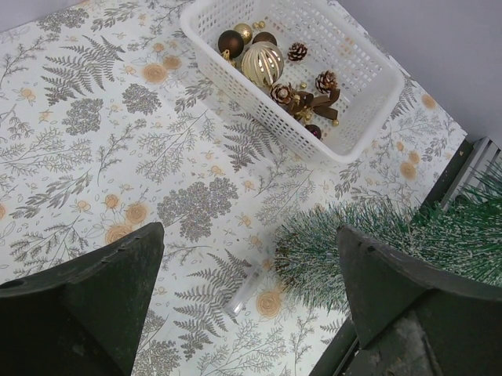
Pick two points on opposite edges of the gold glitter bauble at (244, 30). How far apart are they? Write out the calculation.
Actual size ≈ 3.7 cm
Endpoints: (238, 23), (251, 39)
Apparent size = √((251 - 238)² + (39 - 23)²) = 21 px
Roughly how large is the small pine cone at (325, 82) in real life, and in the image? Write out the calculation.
Actual size ≈ 4.2 cm
Endpoints: (316, 87), (336, 77)
Apparent size = √((336 - 316)² + (87 - 77)²) = 22 px
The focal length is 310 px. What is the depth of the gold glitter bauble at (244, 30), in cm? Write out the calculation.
Distance = focal length · actual size / apparent size = 310 · 3.7 / 21 = 54.6 cm
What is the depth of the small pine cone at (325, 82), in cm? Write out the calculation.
Distance = focal length · actual size / apparent size = 310 · 4.2 / 22 = 59.2 cm
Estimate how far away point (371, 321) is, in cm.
10.6
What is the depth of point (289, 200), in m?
0.529
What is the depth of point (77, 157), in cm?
44.5
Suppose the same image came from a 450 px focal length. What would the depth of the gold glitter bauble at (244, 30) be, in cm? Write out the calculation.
Distance = focal length · actual size / apparent size = 450 · 3.7 / 21 = 79.3 cm
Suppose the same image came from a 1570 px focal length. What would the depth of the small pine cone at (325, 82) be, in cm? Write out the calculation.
Distance = focal length · actual size / apparent size = 1570 · 4.2 / 22 = 299.7 cm
